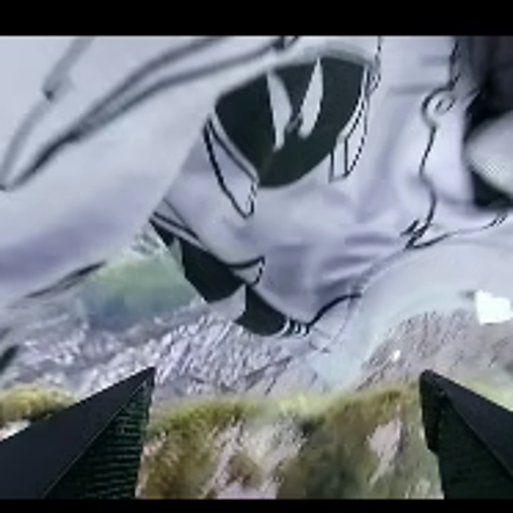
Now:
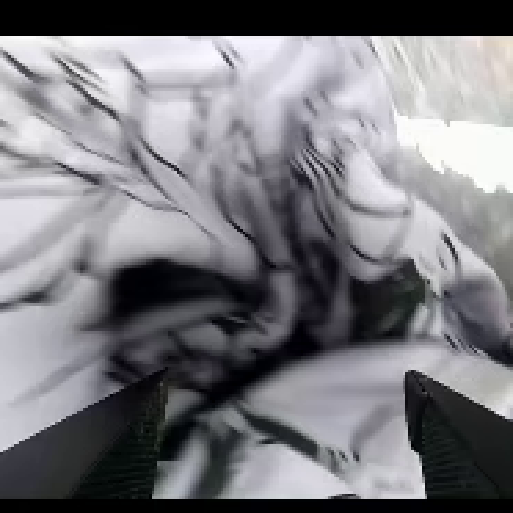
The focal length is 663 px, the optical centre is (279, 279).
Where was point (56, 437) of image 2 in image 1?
on the gripper
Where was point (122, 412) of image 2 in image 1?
on the gripper
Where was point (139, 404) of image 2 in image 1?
on the gripper
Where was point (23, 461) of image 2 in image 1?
on the gripper
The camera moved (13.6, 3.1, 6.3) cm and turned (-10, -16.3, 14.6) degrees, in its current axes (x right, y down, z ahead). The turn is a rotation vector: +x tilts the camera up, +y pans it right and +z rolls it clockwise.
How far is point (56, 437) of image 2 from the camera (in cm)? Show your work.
Same point in image 1: it moves with the camera, so can't triangulate
Depth by eye ≈ 11.7 cm
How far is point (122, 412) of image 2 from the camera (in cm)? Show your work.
Same point in image 1: it moves with the camera, so can't triangulate
Depth by eye ≈ 13.2 cm
